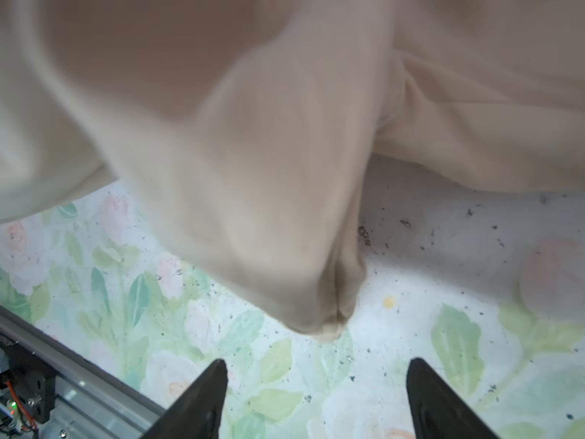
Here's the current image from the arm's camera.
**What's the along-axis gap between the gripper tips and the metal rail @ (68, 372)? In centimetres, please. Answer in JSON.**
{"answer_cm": 12.9}

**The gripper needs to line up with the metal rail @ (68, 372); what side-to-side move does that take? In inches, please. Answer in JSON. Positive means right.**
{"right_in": -11.4}

